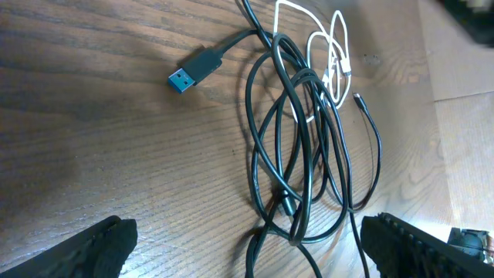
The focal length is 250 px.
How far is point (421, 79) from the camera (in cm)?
68.8
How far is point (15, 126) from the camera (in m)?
0.106
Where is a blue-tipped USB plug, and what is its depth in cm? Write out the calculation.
Position in the image: (197, 68)
Edges: (189, 60), (203, 78)
Apparent size = sqrt((203 - 189)^2 + (78 - 60)^2) = 23 px
True size: about 1.5 cm
Depth = focal length * true size / apparent size = 250 * 1.5 / 23 = 16.3 cm
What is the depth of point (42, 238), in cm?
10.8
